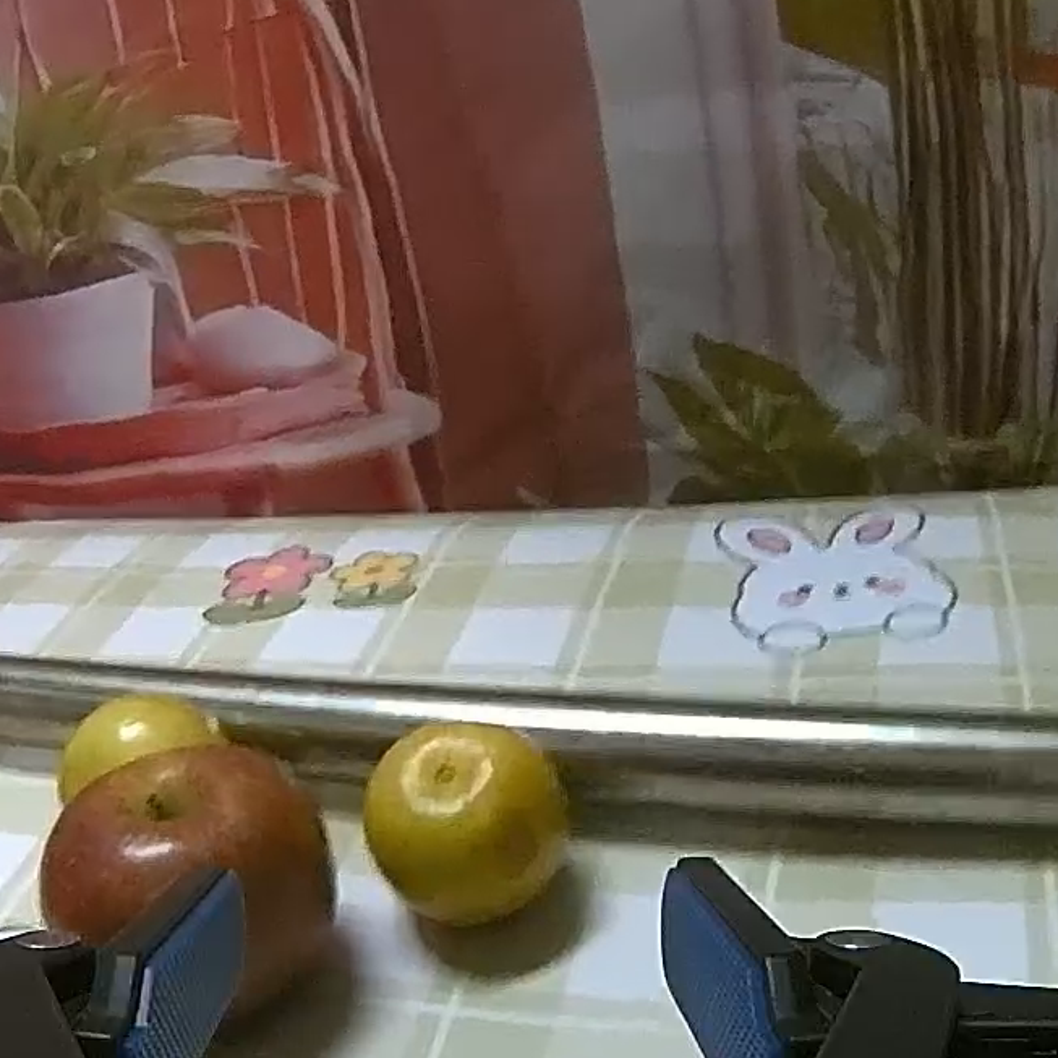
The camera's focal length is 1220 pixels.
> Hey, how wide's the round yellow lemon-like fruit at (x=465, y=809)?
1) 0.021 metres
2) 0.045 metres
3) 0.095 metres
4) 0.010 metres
2
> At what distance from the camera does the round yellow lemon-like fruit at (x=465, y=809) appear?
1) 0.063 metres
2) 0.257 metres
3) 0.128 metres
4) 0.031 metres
2
